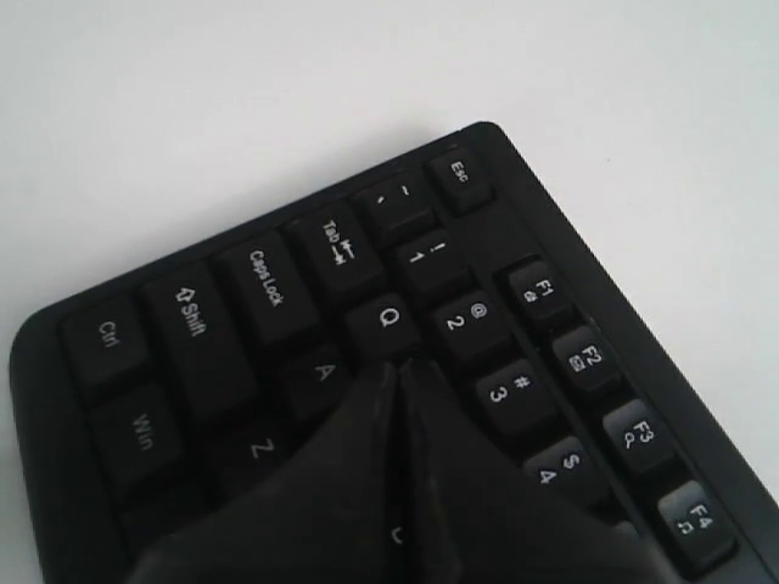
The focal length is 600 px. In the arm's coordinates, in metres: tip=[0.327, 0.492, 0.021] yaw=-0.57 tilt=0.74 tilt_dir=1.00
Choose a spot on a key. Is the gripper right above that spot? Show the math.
Key: at (212, 368)
Spot straight below the gripper: (391, 449)
Error right in the image ≈ -0.041 m
Error up in the image ≈ 0.016 m
Image right, in the arm's axes = (cos(yaw), sin(yaw)) = (cos(-0.57), sin(-0.57)) = (0.842, -0.540)
Image up, in the arm's axes = (-sin(yaw), cos(yaw)) = (0.540, 0.842)
Move = error right · image right + error up · image up = -0.041 · (0.842, -0.540) + 0.016 · (0.540, 0.842) = (-0.026, 0.036) m
Target = tip + move = (0.327, 0.492) + (-0.026, 0.036) = (0.301, 0.528) m
Distance to move = √((-0.026)² + 0.036²) = 0.044 m
Lined up (within 0.02 m)? 0.044 ≥ 0.02, so no
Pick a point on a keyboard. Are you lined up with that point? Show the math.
Keyboard: at (174, 382)
Spot straight below the gripper: (391, 449)
Error right in the image ≈ -0.050 m
Error up in the image ≈ 0.013 m
Image right, in the arm's axes = (cos(yaw), sin(yaw)) = (cos(-0.57), sin(-0.57)) = (0.842, -0.540)
Image up, in the arm's axes = (-sin(yaw), cos(yaw)) = (0.540, 0.842)
Move = error right · image right + error up · image up = -0.050 · (0.842, -0.540) + 0.013 · (0.540, 0.842) = (-0.035, 0.038) m
Target = tip + move = (0.327, 0.492) + (-0.035, 0.038) = (0.292, 0.530) m
Distance to move = √((-0.035)² + 0.038²) = 0.052 m
Lined up (within 0.02 m)? 0.052 ≥ 0.02, so no
